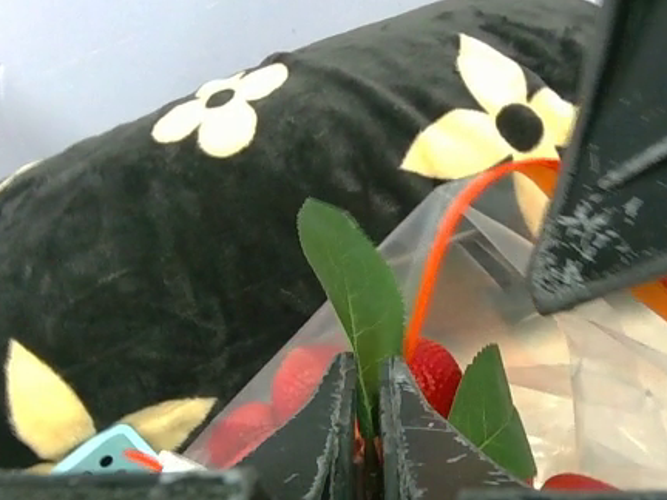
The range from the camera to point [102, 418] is 374 millimetres.
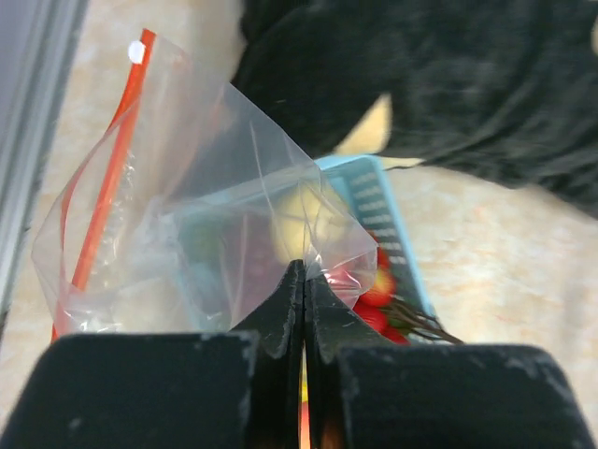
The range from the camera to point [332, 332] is 81 millimetres.
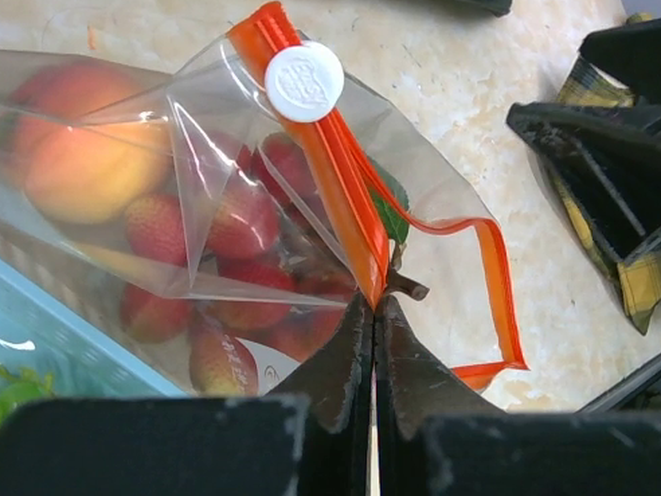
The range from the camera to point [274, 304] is 230 millimetres.
